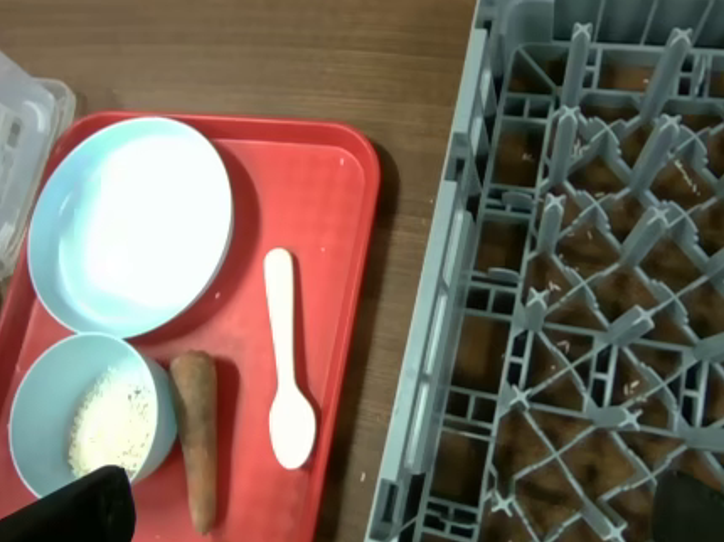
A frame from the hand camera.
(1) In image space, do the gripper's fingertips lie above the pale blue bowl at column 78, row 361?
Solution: No.
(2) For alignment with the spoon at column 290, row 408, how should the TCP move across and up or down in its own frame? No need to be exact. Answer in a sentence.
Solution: The in-plane displacement from the gripper axis to the spoon at column 290, row 408 amounts to 0.07 m left and 0.16 m down.
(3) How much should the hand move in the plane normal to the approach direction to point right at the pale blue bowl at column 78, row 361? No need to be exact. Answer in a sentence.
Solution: To line the gripper up with the pale blue bowl at column 78, row 361 in its own frame, it should move 0.24 m left and 0.14 m down.
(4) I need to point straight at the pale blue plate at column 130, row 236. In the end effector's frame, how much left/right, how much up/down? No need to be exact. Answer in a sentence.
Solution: The gripper should go 0.22 m left and 0.07 m down.
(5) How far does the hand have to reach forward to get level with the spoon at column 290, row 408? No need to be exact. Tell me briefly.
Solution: The spoon at column 290, row 408: 0.24 m.
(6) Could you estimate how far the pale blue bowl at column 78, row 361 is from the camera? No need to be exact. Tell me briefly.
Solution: Maybe 0.41 m.
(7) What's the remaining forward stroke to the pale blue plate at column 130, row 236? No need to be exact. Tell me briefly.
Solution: About 0.35 m, forward only.
